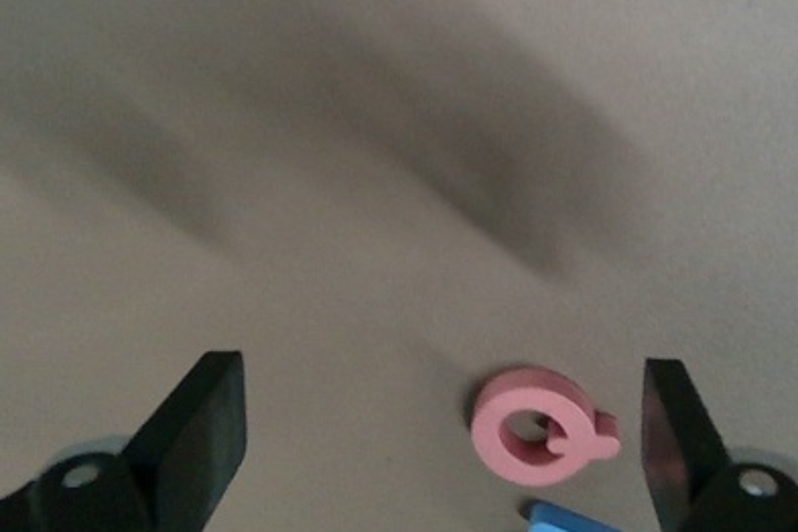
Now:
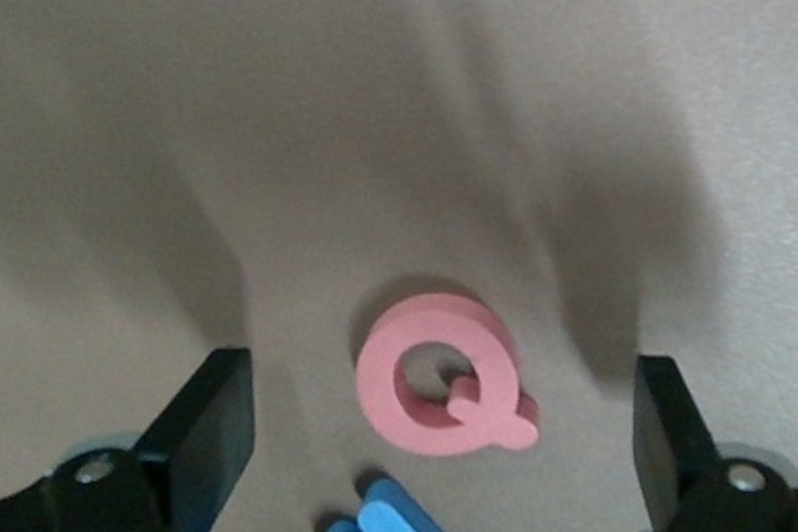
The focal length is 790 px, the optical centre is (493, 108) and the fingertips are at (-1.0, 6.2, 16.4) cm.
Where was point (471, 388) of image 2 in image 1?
[557, 429]
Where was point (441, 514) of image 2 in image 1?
[593, 511]
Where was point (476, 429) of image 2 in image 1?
[574, 454]
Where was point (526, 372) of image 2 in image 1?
[594, 396]
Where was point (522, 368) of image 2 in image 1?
[589, 397]
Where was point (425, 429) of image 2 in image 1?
[537, 467]
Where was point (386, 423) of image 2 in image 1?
[512, 473]
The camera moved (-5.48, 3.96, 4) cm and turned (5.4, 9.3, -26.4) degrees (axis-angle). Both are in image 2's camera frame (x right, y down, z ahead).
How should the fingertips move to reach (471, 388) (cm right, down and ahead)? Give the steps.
Match in image 1: (557, 429)
Lens distortion: small
With the camera's turn undone = (557, 429) rotated by (-5.4, -9.3, 26.4) degrees = (257, 487)
Parallax in x = 257 - 471 = -214 px
Pixels from centre = 257 - 493 = -236 px
Depth = (focal length * move right - pixels from centre * move ahead) / parallax = (790 * (-5.48) - (-236) * 4) / (-214) = (-4329.2 - (-944)) / (-214) = -3385.2 / (-214) = 15.8 cm
Right of the camera = (x - centre x) * depth / focal length = (471 - 493) * 15.8 / 790 = -0.4 cm
Down from the camera = (y - centre y) * depth / focal length = (388 - 108) * 15.8 / 790 = 5.6 cm
Offset = (right, down, depth) - fingertips = (-0.4, 5.6, 15.8) - (-1.0, 6.2, 16.4) = (0.6, -0.6, -0.6) cm
If I closed now, would that point be between the fingertips? yes
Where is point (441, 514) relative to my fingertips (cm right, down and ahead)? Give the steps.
Match in image 1: (593, 511)
Lens distortion: small
With the camera's turn undone = (593, 511) rotated by (-5.4, -9.3, 26.4) degrees = (251, 586)
Parallax in x = 251 - 441 = -190 px
Pixels from centre = 251 - 493 = -242 px
Depth = (focal length * move right - pixels from centre * move ahead) / parallax = (790 * (-5.48) - (-242) * 4) / (-190) = (-4329.2 - (-968)) / (-190) = -3361.2 / (-190) = 17.7 cm
Right of the camera = (x - centre x) * depth / focal length = (441 - 493) * 17.7 / 790 = -1.2 cm
Down from the camera = (y - centre y) * depth / focal length = (514 - 108) * 17.7 / 790 = 9.1 cm
Offset = (right, down, depth) - fingertips = (-1.2, 9.1, 17.7) - (-1.0, 6.2, 16.4) = (-0.2, 2.9, 1.3) cm
If I closed now, would that point be between the fingertips? no
